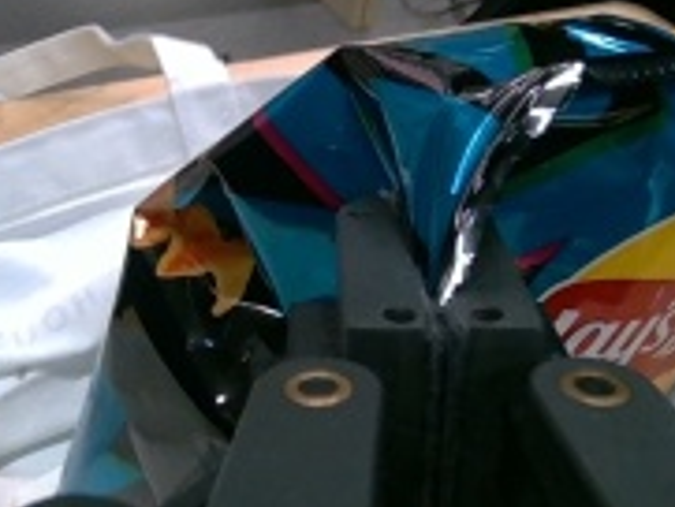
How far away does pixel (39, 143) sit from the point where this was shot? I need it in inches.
11.4
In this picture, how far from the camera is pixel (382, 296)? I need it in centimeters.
8.7
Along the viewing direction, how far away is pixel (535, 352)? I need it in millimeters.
82
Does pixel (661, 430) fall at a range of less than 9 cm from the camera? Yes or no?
Yes
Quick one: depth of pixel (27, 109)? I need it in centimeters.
42.2
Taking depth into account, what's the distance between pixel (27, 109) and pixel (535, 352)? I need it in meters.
0.396
